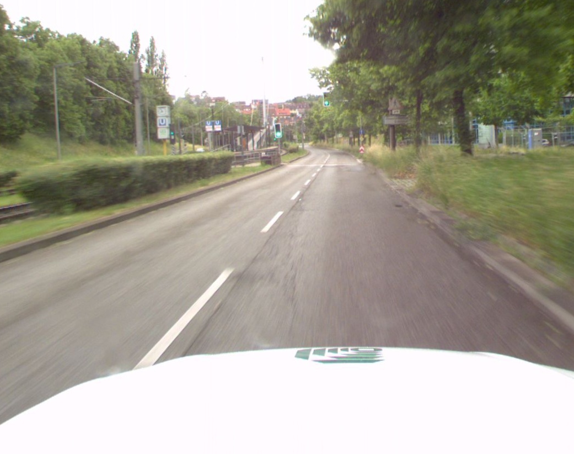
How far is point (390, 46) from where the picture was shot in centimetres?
1360

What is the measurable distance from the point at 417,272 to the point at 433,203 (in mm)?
6011

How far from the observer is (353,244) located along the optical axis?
833 cm

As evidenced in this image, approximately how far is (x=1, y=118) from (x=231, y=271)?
51.9m

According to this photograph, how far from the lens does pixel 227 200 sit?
52.7 ft

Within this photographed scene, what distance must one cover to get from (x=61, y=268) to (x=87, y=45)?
77.8 meters

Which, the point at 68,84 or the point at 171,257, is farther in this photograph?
the point at 68,84

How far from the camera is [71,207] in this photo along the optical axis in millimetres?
12425

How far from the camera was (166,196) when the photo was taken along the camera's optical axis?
16259 millimetres

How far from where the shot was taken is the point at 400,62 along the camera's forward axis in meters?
15.9

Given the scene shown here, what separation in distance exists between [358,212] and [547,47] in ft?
18.6

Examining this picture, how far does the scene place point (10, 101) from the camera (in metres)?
52.2

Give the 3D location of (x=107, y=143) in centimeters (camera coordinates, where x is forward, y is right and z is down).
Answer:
(8044, -2611, -1245)

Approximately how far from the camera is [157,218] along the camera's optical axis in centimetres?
1233

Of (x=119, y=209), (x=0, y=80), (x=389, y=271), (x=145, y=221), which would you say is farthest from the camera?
(x=0, y=80)

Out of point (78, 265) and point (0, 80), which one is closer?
point (78, 265)

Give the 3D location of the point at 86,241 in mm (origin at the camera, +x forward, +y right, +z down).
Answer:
(9483, -3317, 180)

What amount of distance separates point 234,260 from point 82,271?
6.21ft

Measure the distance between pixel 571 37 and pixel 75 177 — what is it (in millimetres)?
12613

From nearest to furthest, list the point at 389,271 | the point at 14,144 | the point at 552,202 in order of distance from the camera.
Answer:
the point at 552,202 → the point at 389,271 → the point at 14,144

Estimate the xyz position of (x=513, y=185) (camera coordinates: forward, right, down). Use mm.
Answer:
(6546, 2882, -507)

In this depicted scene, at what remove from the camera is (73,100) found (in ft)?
235

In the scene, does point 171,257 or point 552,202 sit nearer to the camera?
point 552,202
